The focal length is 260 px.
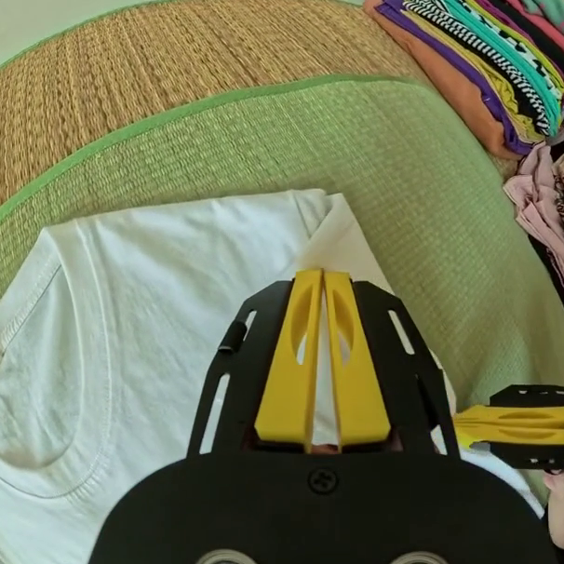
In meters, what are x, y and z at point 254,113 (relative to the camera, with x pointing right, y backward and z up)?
(-0.030, -0.216, 0.156)

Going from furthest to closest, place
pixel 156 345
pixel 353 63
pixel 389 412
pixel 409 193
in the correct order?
pixel 353 63, pixel 409 193, pixel 156 345, pixel 389 412

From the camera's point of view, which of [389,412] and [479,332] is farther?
[479,332]

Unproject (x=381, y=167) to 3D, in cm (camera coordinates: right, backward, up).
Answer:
(9.8, -23.8, 11.8)

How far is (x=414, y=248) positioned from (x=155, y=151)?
0.244 m

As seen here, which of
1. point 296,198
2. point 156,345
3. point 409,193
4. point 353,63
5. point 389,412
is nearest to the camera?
point 389,412

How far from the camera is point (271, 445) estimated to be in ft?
0.201

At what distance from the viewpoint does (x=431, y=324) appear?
21.2 centimetres

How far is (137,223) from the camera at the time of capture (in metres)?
0.166

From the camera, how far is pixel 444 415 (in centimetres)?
5.9

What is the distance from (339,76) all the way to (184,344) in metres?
0.337

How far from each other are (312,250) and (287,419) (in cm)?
13.8

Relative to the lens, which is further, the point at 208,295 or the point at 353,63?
the point at 353,63

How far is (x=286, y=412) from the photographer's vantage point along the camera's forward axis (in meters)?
0.066

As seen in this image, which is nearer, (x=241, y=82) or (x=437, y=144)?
(x=241, y=82)

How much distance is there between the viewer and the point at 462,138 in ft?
1.003

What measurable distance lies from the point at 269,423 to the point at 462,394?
9.41 inches

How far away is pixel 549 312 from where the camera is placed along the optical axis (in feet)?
0.907

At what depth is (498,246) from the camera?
26.6 centimetres

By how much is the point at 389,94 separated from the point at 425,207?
18.0 centimetres

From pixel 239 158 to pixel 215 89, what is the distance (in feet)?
0.307

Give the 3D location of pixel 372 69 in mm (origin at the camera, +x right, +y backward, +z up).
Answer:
(120, -293, 314)

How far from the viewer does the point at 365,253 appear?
20.2cm
